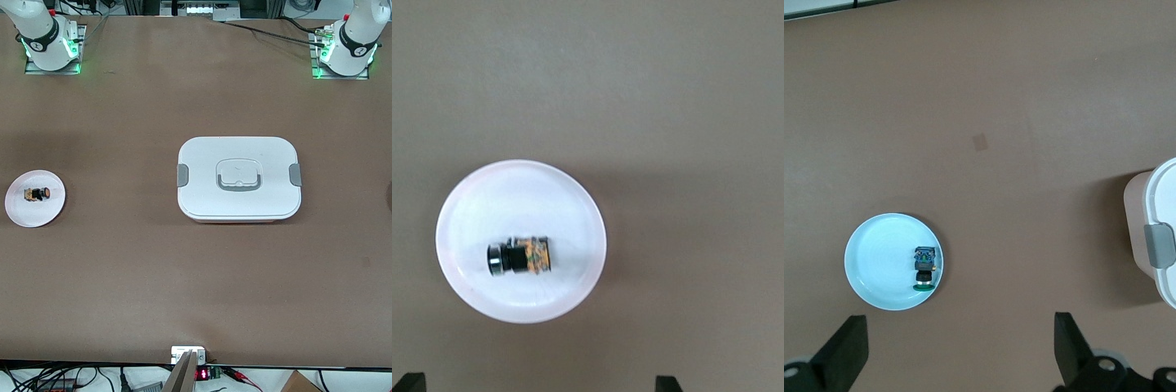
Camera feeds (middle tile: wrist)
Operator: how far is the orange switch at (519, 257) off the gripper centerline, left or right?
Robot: Left: 4.0 cm
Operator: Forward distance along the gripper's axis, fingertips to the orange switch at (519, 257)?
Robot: 25.6 cm
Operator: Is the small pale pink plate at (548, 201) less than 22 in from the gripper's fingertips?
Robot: Yes
